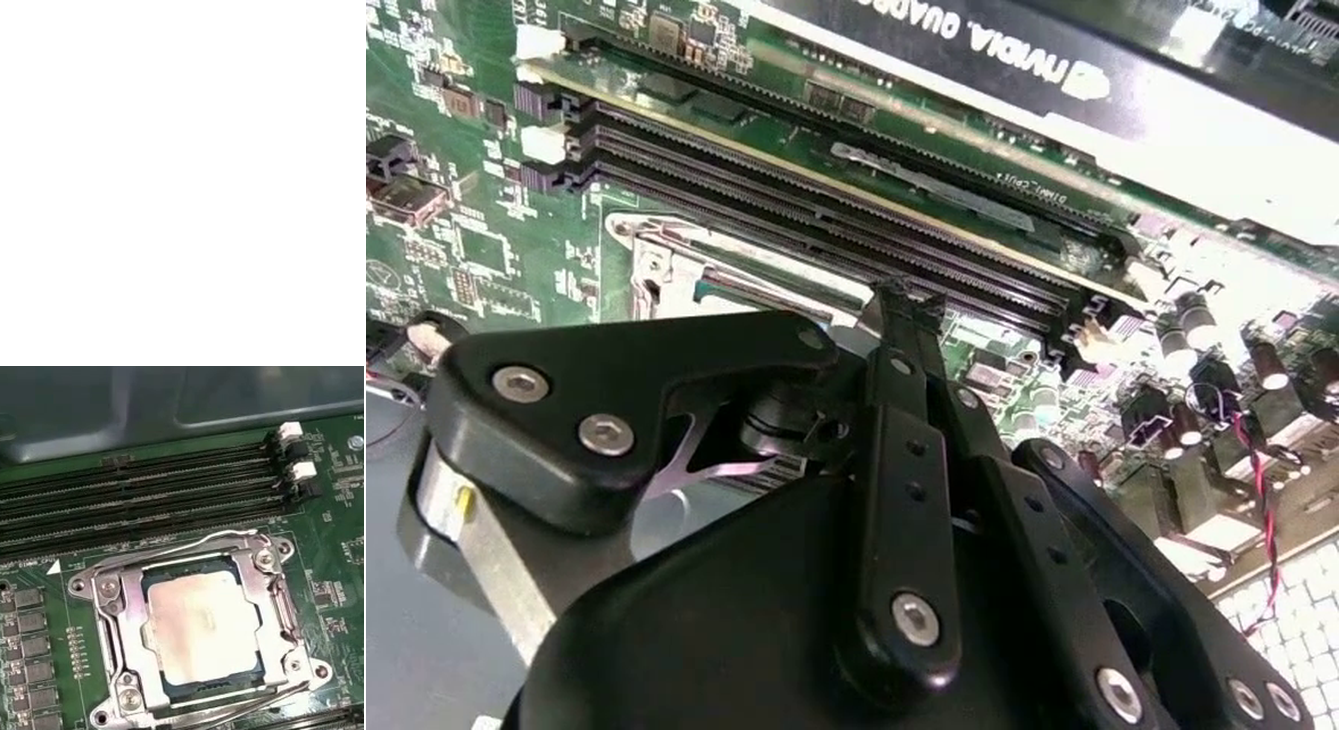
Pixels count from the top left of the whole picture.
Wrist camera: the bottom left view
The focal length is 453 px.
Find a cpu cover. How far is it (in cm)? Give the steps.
Pixel: (122, 637)
Edges: (175, 548), (217, 722)
Size in pixels = √((217 - 175)² + (722 - 548)²) = 179 px
Real size ≈ 7.6 cm
Depth = focal length · real size / size in pixels = 453 · 7.6 / 179 = 19.2 cm
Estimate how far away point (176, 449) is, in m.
0.216
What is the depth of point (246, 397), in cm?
20.0
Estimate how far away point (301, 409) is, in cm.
21.7
